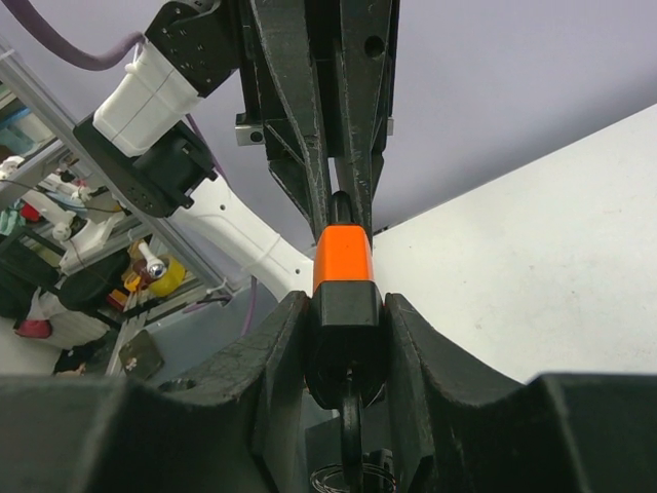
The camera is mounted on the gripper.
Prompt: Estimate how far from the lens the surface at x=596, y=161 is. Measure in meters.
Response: 0.708 meters

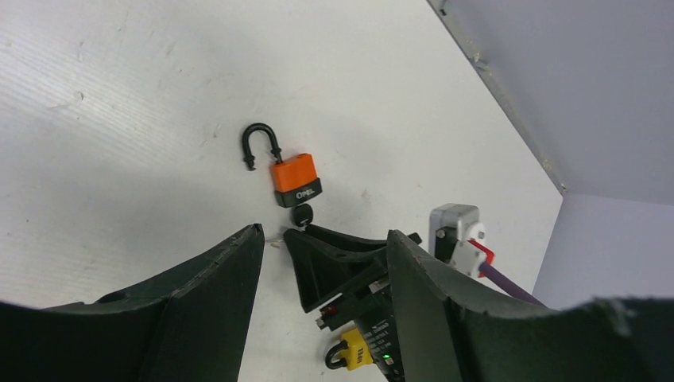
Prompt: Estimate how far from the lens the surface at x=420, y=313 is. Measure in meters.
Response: 0.090 meters

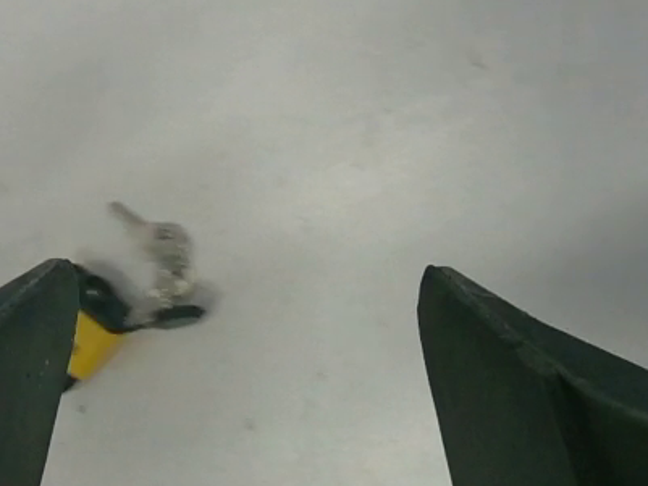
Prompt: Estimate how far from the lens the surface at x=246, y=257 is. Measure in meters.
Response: 0.328 meters

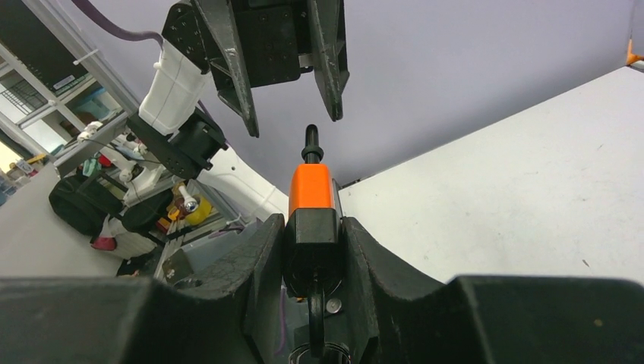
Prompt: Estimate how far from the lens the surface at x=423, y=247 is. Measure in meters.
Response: 0.622 meters

